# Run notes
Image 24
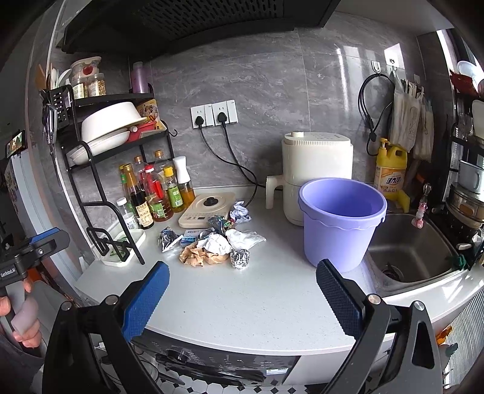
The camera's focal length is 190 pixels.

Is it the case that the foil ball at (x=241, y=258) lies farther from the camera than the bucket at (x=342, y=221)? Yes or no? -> Yes
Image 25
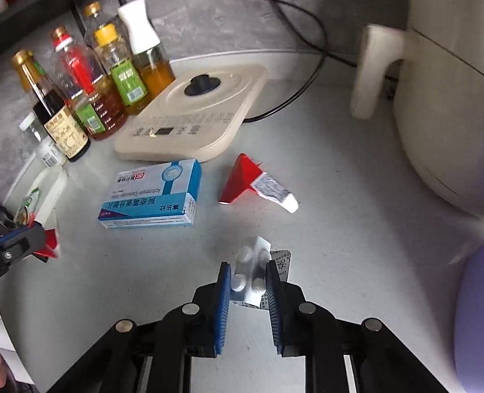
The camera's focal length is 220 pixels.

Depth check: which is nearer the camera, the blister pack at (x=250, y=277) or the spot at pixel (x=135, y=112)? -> blister pack at (x=250, y=277)
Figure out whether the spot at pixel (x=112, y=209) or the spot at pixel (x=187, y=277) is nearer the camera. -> spot at pixel (x=187, y=277)
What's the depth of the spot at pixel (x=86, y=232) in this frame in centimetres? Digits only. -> 21.4
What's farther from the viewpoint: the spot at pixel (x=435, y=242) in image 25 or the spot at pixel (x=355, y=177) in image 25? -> spot at pixel (x=355, y=177) in image 25
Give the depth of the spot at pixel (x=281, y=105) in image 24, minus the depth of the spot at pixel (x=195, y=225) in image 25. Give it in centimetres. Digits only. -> 38.2
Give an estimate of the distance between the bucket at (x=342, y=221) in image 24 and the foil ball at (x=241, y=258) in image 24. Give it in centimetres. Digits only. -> 24.0
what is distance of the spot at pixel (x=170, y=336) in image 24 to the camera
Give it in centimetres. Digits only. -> 28.8
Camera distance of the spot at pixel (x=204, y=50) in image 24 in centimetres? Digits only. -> 49.6
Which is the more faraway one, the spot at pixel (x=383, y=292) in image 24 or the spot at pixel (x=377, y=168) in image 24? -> spot at pixel (x=377, y=168) in image 24
